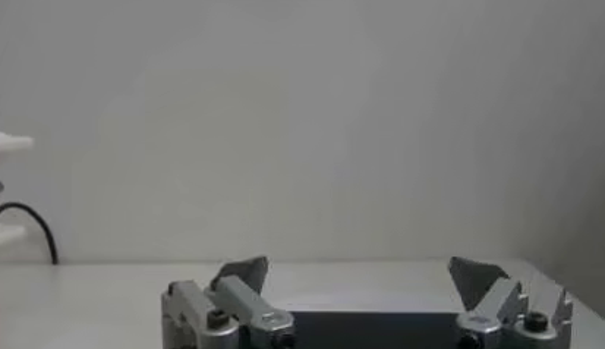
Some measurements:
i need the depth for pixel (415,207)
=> Around 0.645 meters.
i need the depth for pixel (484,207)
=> Around 0.644 meters.
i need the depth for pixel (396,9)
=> Around 0.599 meters.
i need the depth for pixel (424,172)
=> Around 0.637 meters.
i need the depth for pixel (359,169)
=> Around 0.637 meters.
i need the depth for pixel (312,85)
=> Around 0.620 meters.
